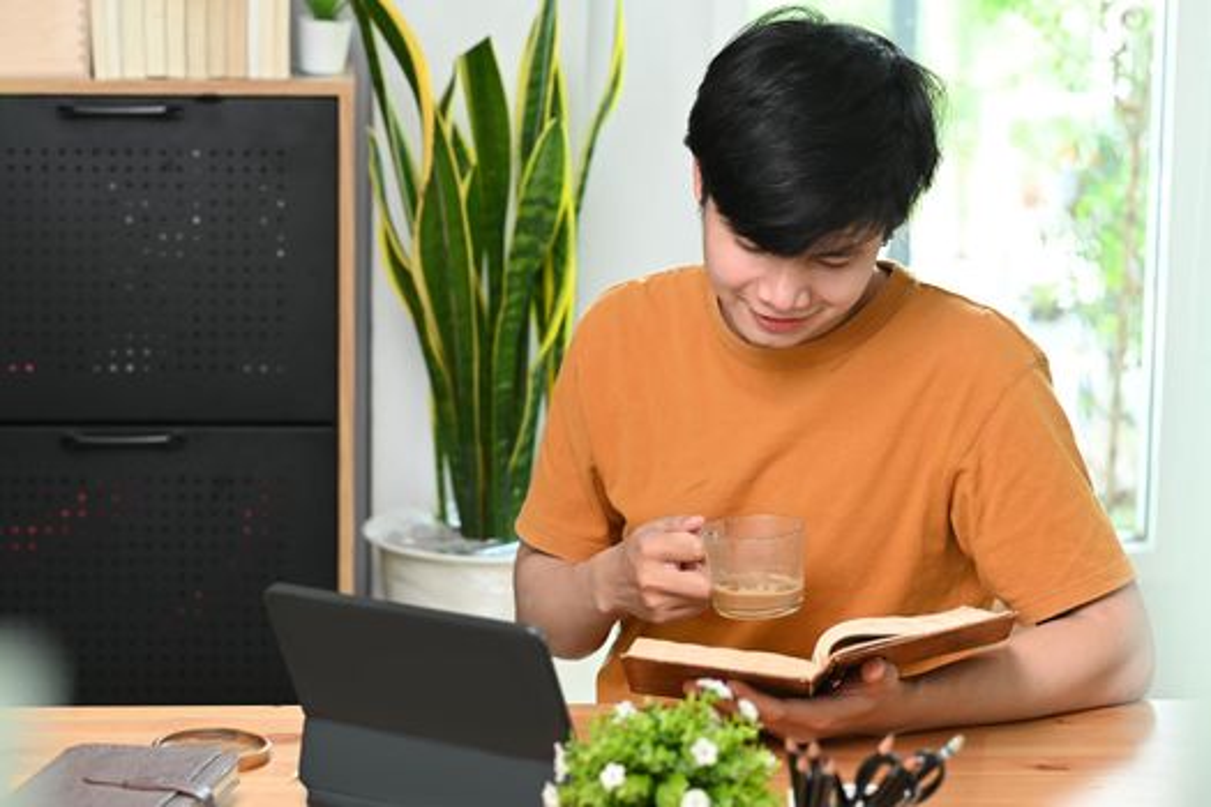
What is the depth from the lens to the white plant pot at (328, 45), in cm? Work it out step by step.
Opposite edges: (309, 14), (309, 76)
Real size across the view ≈ 8.3 cm
Size in the image = 76 - 14 = 62 px
Focal length ≈ 2570 px
Depth = focal length × real size / size in the image = 2570 × 8.3 / 62 = 344.0 cm
